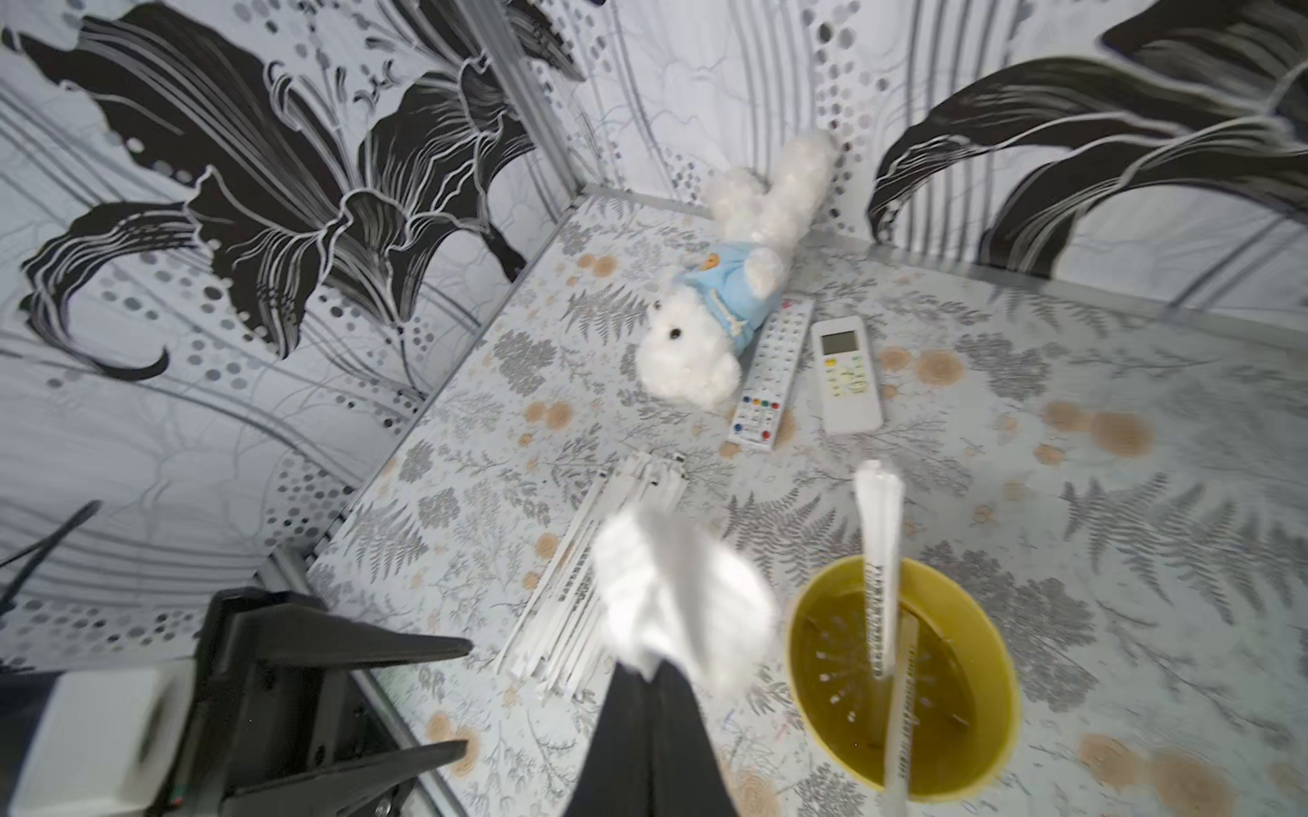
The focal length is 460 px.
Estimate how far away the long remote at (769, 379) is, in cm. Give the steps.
True size ≈ 17.7 cm
Edge pixels: (748, 446), (796, 296)
Size in pixels = √((796 − 748)² + (446 − 296)²) = 157 px
Depth = focal length × true size / size in pixels = 460 × 17.7 / 157 = 51.9 cm
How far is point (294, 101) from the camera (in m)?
0.516
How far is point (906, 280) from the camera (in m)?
0.523
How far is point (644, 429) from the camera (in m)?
0.554
